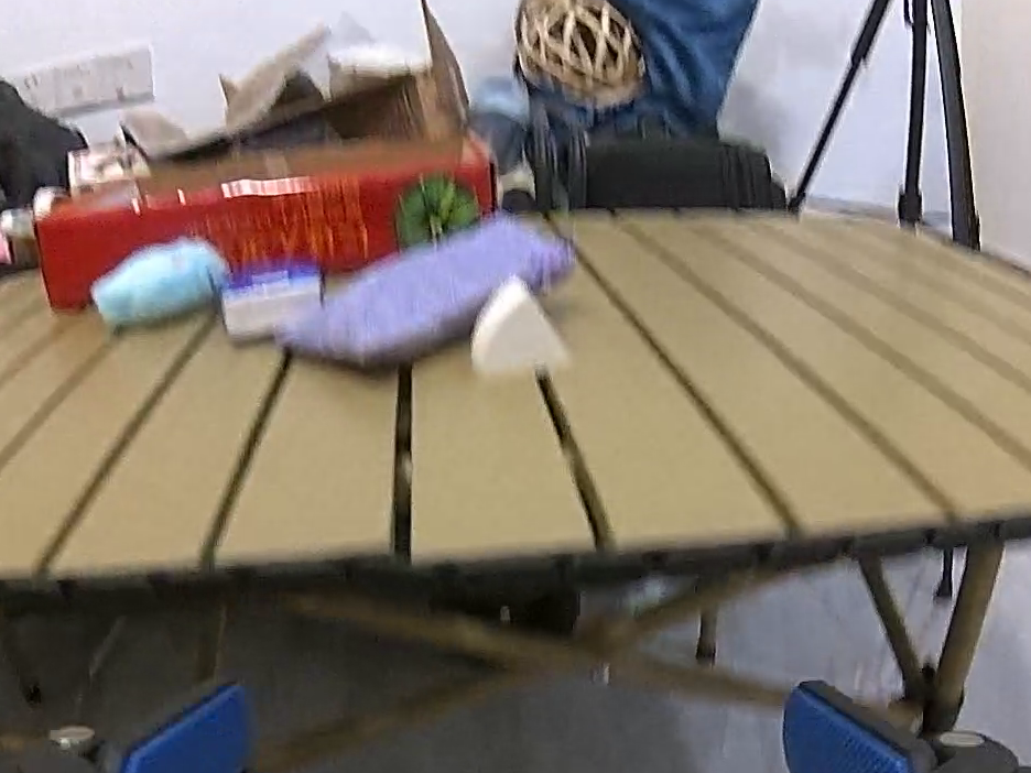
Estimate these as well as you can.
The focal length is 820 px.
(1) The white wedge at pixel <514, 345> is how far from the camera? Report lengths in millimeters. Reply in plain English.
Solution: From the viewpoint of this photo, the white wedge at pixel <514, 345> is 345 millimeters away.
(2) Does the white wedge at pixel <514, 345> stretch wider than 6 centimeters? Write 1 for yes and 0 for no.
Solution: 0
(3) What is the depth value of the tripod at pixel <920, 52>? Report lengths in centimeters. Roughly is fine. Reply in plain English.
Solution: From the viewpoint of this photo, the tripod at pixel <920, 52> is 93 centimeters away.
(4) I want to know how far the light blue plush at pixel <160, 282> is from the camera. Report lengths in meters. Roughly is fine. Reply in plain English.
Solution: The range from the camera to the light blue plush at pixel <160, 282> is 0.44 meters.
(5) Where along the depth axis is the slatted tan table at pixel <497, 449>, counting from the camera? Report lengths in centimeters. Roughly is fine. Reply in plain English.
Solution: The camera is separated from the slatted tan table at pixel <497, 449> by 29 centimeters.
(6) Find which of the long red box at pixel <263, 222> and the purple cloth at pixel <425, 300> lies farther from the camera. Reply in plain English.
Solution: Of the long red box at pixel <263, 222> and the purple cloth at pixel <425, 300>, the one farther from the camera is the long red box.
